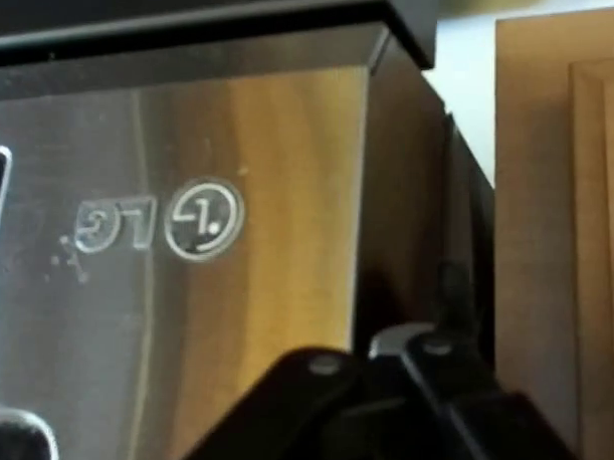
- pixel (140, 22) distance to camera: 19.8 cm
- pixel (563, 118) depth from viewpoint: 23.5 cm
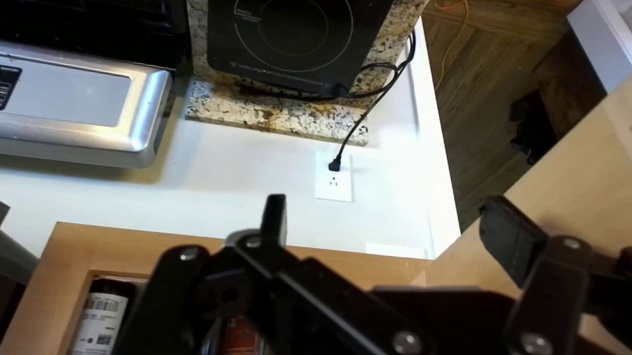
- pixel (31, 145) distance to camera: 56.7 cm
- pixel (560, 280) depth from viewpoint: 9.1 cm
